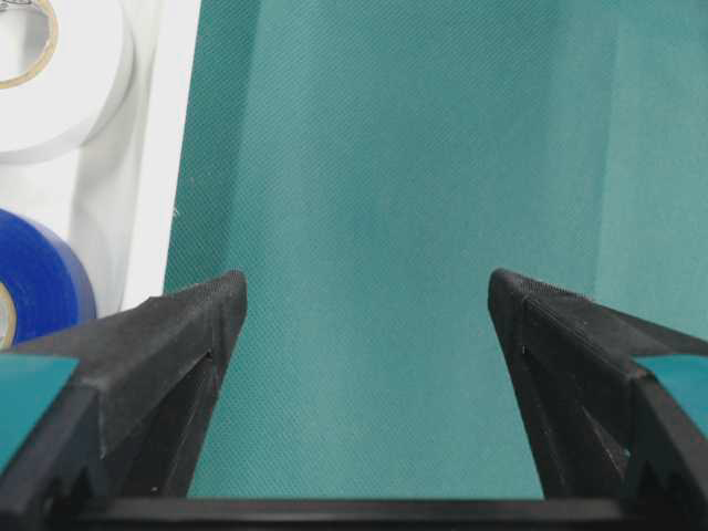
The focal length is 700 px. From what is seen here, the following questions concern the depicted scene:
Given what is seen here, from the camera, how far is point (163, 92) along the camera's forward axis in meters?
0.204

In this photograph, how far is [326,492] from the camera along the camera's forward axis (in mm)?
237

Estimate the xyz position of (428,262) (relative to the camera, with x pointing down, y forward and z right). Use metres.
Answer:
(0.001, 0.246, 0.030)

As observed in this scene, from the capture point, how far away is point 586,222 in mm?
251

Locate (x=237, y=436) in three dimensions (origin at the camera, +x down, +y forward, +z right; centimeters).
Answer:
(5.9, 23.6, -3.6)

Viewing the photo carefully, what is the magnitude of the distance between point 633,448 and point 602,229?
172 millimetres

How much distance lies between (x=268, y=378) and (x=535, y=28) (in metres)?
0.158

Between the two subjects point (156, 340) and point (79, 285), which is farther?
point (79, 285)

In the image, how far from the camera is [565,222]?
250 millimetres

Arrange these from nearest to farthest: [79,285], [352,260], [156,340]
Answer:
[156,340]
[79,285]
[352,260]

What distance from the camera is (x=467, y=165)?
25.0 cm

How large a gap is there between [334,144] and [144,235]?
0.079m

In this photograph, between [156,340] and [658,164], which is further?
[658,164]

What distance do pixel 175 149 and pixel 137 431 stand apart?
0.096 meters

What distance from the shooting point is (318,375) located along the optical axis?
0.786ft

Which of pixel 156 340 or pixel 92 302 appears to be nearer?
pixel 156 340

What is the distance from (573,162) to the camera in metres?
0.253

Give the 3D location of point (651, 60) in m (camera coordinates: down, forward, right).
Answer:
(-0.074, 0.258, 0.113)

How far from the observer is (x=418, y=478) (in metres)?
0.239

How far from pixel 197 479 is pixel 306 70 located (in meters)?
0.145

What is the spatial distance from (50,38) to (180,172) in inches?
2.28

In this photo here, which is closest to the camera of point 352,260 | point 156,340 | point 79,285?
point 156,340

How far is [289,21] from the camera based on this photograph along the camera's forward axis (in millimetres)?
250
